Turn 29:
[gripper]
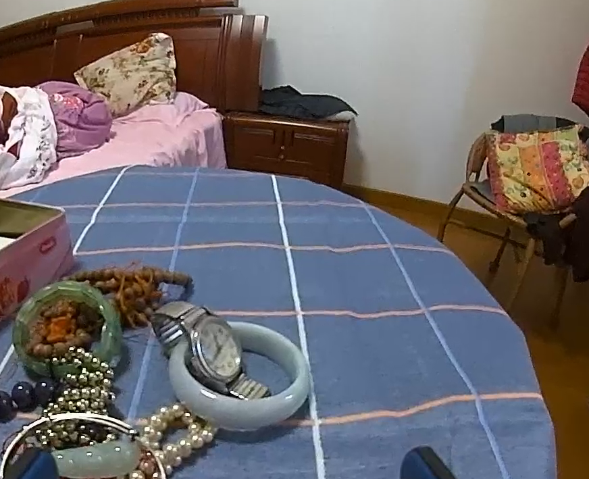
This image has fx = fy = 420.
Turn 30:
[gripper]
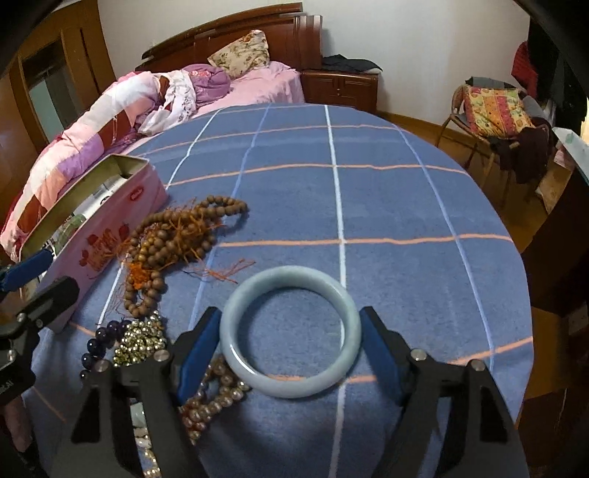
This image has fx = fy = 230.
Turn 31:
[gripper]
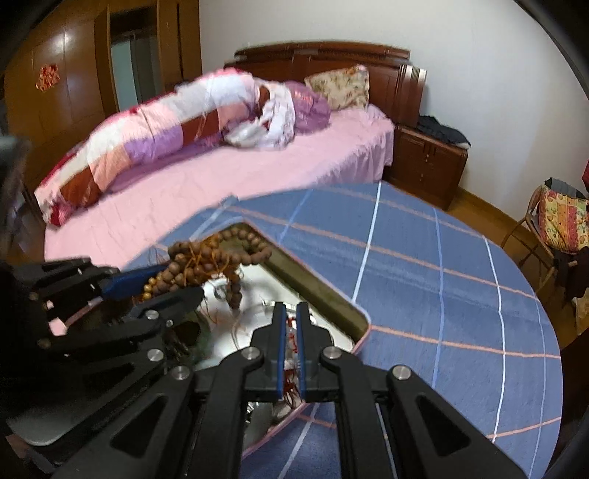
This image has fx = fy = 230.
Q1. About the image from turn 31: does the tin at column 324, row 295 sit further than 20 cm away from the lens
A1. no

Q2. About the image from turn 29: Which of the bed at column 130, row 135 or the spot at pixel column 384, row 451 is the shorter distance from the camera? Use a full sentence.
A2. Of the bed at column 130, row 135 and the spot at pixel column 384, row 451, the one in front from the camera's view is the spot at pixel column 384, row 451.

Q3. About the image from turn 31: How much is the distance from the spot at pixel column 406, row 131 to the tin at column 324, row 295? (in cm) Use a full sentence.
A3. Measured point to point, the spot at pixel column 406, row 131 and the tin at column 324, row 295 are 149 cm apart.

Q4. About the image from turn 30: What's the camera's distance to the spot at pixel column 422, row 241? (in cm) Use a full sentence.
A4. From the lens, the spot at pixel column 422, row 241 is about 14 cm away.

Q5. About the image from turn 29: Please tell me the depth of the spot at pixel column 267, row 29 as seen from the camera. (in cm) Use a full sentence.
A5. The z-distance from the camera to the spot at pixel column 267, row 29 is 189 cm.

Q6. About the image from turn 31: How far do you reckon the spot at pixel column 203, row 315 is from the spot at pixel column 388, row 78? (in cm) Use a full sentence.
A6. The distance from the spot at pixel column 203, row 315 to the spot at pixel column 388, row 78 is 174 cm.

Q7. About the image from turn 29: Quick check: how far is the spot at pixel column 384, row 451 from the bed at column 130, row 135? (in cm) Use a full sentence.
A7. The estimated distance from the bed at column 130, row 135 to the spot at pixel column 384, row 451 is 144 cm.

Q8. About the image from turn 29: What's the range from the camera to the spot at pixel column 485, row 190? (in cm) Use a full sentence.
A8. The distance between the lens and the spot at pixel column 485, row 190 is 133 cm.

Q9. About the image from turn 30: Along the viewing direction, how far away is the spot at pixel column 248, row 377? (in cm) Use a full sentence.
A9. The spot at pixel column 248, row 377 is at a depth of 9 cm.

